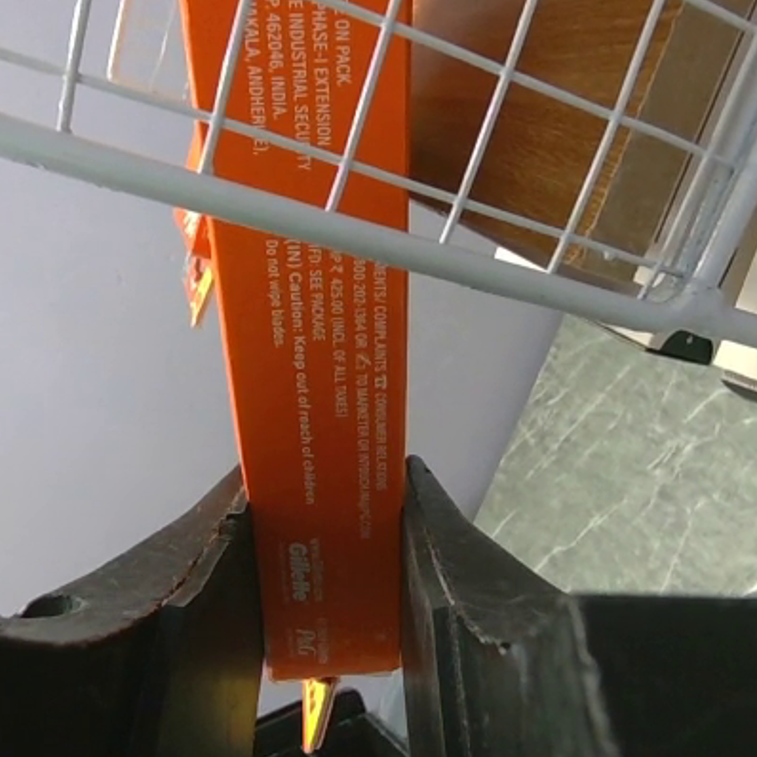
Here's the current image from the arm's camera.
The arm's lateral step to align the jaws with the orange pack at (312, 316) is 0.001m left.
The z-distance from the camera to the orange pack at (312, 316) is 0.099m.
